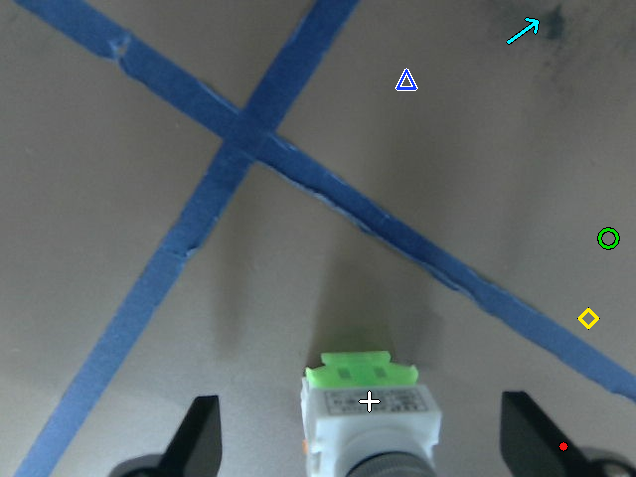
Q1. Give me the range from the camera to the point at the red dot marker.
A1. 112 mm

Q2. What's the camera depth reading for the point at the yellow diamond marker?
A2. 169 mm

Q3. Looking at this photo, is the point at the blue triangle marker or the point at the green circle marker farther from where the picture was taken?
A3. the point at the green circle marker

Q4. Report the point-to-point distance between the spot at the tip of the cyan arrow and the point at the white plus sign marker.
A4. 123 mm

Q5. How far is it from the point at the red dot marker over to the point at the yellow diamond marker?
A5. 72 mm

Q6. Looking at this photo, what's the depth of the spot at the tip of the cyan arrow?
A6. 136 mm

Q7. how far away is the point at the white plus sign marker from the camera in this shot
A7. 132 mm

